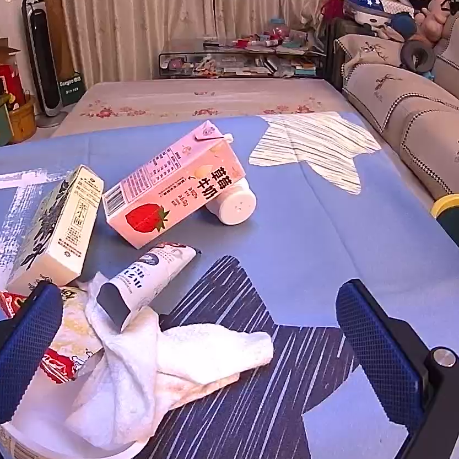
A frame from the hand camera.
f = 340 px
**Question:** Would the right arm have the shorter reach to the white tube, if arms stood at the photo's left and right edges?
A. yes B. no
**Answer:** B

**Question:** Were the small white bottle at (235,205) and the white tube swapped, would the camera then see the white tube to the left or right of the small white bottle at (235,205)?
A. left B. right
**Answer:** B

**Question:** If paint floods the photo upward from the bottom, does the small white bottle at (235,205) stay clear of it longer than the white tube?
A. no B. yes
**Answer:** B

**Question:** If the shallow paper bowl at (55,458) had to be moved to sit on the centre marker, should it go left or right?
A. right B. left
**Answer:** A

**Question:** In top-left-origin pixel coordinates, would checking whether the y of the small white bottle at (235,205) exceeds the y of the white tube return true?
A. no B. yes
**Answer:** A

